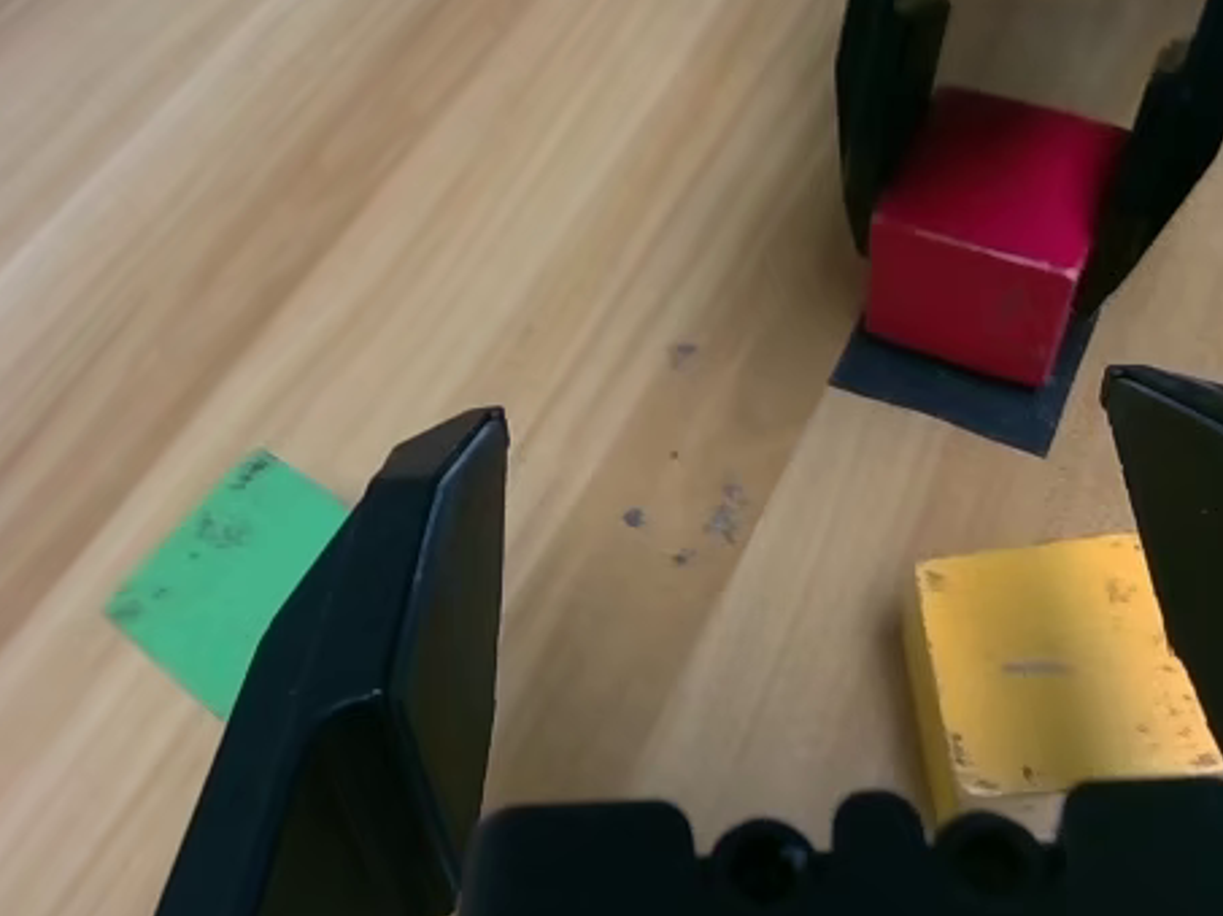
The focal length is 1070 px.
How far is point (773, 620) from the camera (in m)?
0.212
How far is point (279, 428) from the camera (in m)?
0.252
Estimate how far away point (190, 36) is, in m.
0.330
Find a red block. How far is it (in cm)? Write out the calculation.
Position in the image: (994, 233)
Edges: (941, 357), (1025, 106)
Span in the image = √((1025 − 941)² + (357 − 106)²) = 265 px
True span ≈ 5.6 cm
Distance from the camera = focal length × true span / span in the image = 1070 × 5.6 / 265 = 22.6 cm
